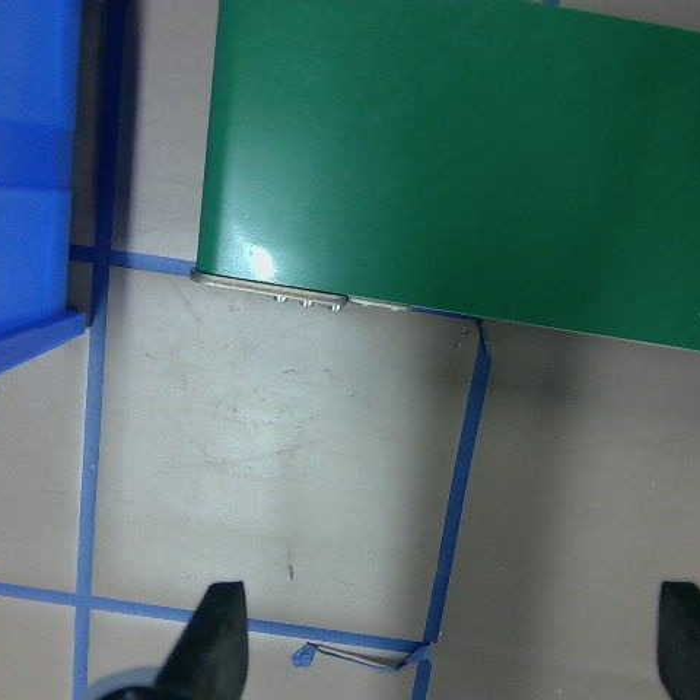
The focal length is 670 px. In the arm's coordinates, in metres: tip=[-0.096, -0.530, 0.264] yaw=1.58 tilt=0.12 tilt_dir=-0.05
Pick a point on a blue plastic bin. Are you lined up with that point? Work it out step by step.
Blue plastic bin: at (9, 54)
Where the gripper would land: (429, 349)
Offset right in the image ≈ -0.197 m
Offset up in the image ≈ 0.161 m
Image right, in the arm's axes = (cos(yaw), sin(yaw)) = (cos(1.58), sin(1.58)) = (-0.009, 1.000)
Image up, in the arm's axes = (-sin(yaw), cos(yaw)) = (-1.000, -0.009)
Move = offset right * image right + offset up * image up = -0.197 * (-0.009, 1.000) + 0.161 * (-1.000, -0.009) = (-0.159, -0.198) m
Target = tip + move = (-0.096, -0.530) + (-0.159, -0.198) = (-0.255, -0.728) m
Distance to move = sqrt((-0.159)^2 + (-0.198)^2) = 0.254 m
Lined up (within 0.02 m)? 0.254 >= 0.02, so no
